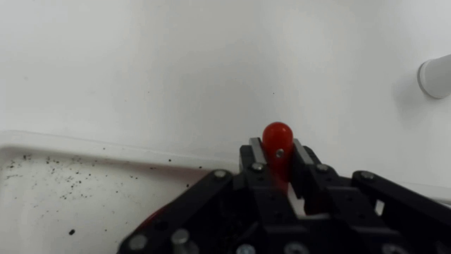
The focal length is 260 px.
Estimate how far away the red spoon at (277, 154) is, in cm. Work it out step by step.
Actual size ≈ 3.4 cm
Edges: (276, 177), (279, 122)
Size in pixels = sqrt((279 - 276)^2 + (177 - 122)^2) = 55 px
Depth = focal length * actual size / size in pixels = 260 * 3.4 / 55 = 16.1 cm
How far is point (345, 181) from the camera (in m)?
0.122
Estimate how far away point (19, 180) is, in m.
0.209
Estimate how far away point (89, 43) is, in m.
0.240
